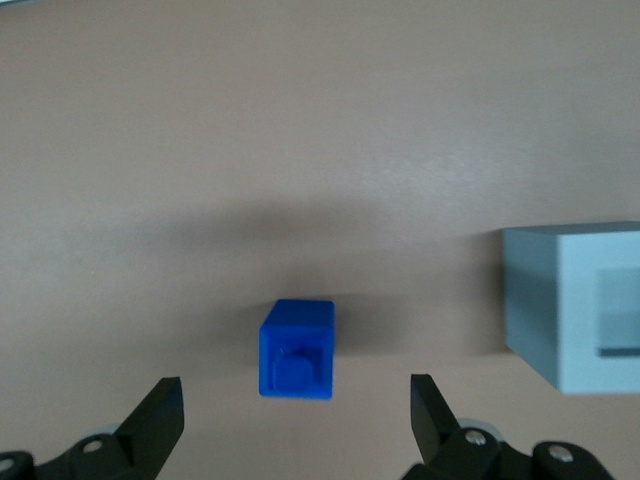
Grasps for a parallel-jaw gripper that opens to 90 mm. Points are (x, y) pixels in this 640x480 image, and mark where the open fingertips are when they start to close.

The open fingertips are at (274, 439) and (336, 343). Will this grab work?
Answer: No

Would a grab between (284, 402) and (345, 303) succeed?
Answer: Yes

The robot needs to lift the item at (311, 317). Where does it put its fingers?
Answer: [[250, 347], [349, 350]]

